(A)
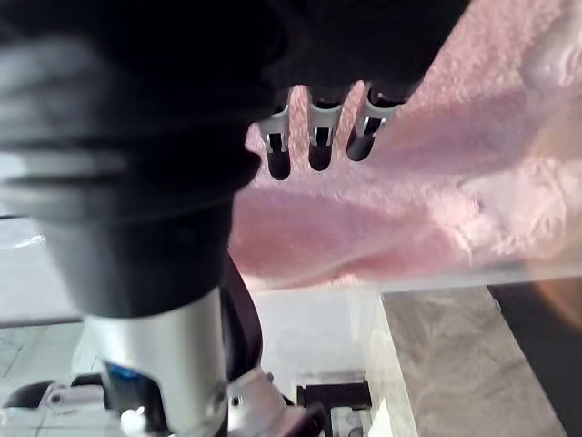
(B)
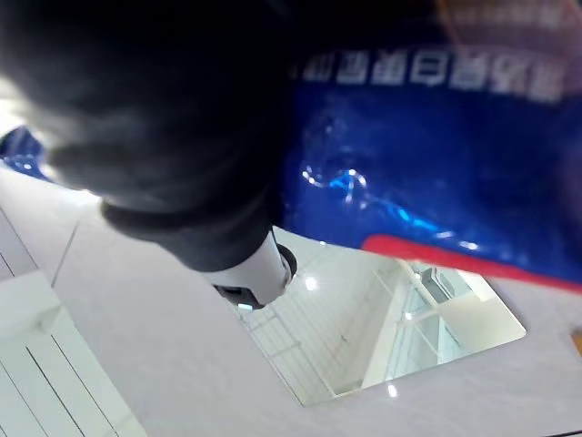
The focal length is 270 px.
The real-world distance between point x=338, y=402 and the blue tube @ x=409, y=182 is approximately 0.687m.
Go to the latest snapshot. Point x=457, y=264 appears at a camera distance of 0.067m.
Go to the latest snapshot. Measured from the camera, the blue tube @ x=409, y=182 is 0.063m away.
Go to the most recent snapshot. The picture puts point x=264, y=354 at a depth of 0.611m.
